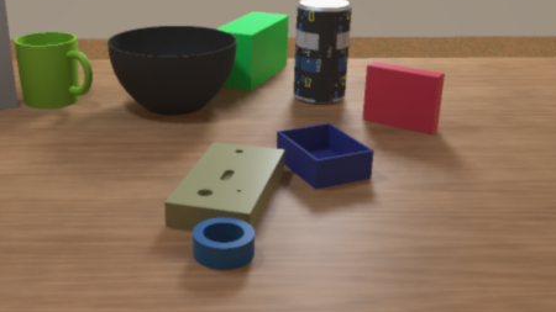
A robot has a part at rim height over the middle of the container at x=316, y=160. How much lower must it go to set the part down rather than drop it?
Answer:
approx. 2.8 centimeters
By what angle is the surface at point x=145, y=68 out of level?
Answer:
approx. 84°
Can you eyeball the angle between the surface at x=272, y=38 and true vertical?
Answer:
approx. 0°
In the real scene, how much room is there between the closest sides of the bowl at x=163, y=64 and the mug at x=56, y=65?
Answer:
approx. 2.4 centimeters
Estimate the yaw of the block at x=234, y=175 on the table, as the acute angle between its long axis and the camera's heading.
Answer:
approx. 11°
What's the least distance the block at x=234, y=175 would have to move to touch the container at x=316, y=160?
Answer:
approx. 0.7 centimeters
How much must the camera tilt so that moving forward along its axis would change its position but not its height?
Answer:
approx. 23°
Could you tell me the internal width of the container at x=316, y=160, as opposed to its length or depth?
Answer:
approx. 5.7 centimeters
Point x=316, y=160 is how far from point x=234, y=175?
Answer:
approx. 7.8 centimeters
